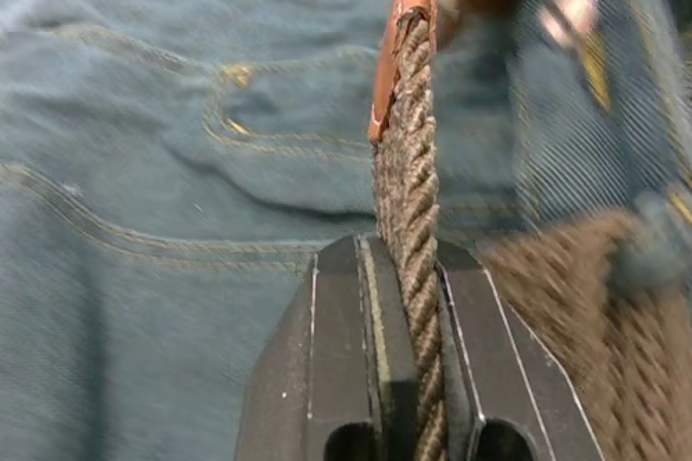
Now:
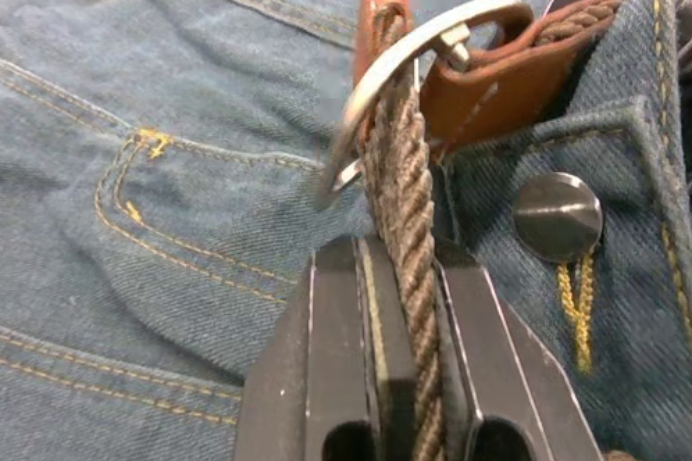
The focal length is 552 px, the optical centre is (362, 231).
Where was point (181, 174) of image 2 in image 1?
[269, 90]
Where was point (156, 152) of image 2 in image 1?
[242, 80]
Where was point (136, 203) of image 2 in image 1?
[238, 120]
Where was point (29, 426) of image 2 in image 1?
[187, 302]
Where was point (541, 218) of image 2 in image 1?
moved
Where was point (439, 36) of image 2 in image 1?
moved
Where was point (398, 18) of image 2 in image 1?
moved
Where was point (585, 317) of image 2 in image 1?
moved
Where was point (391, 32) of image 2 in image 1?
moved
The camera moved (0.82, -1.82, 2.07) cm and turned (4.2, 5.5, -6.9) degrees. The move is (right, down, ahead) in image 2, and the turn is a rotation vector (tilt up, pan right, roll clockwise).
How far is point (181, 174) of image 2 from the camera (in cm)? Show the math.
In image 1: (269, 90)
Lens distortion: small
With the camera's turn undone = (269, 90) rotated by (-4.2, -5.5, 6.9) degrees = (231, 117)
Disparity in y = 117 - 174 = -57 px
Pixels from centre = 117 - 231 = -114 px
Depth = (focal length * move down - pixels from centre * move ahead) / disparity = (552 * (-1.82) - (-114) * 2.07) / (-57) = (-1004.64 - (-235.98)) / (-57) = -768.66 / (-57) = 13.5 cm
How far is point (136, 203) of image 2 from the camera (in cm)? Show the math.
In image 1: (238, 120)
Lens distortion: small
With the camera's turn undone = (238, 120) rotated by (-4.2, -5.5, 6.9) degrees = (195, 142)
Disparity in y = 142 - 203 = -61 px
Pixels from centre = 142 - 231 = -89 px
Depth = (focal length * move down - pixels from centre * move ahead) / disparity = (552 * (-1.82) - (-89) * 2.07) / (-61) = (-1004.64 - (-184.23)) / (-61) = -820.41 / (-61) = 13.4 cm
